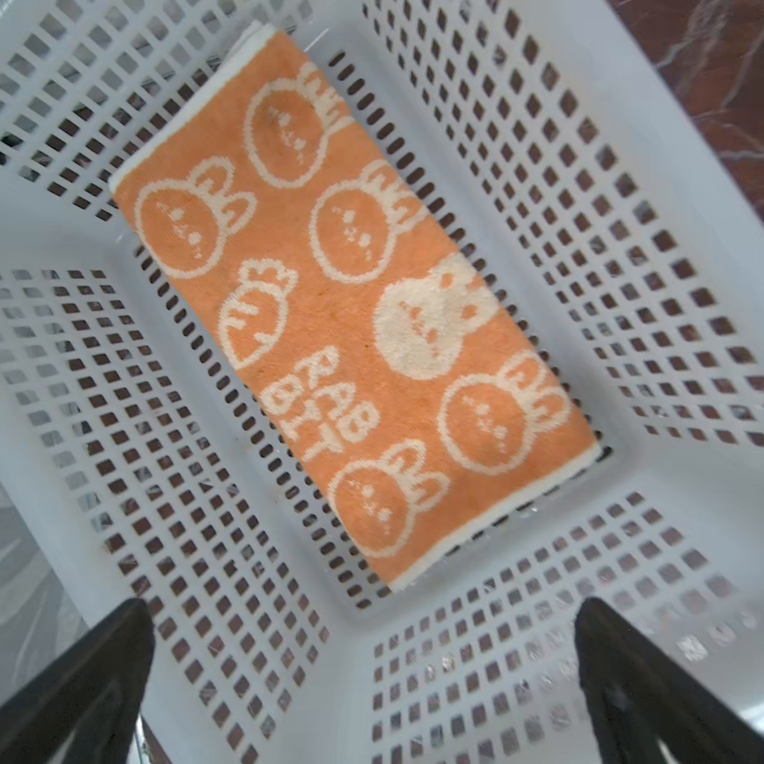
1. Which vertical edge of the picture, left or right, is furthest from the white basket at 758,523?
left
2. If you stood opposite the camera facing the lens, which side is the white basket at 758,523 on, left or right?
left
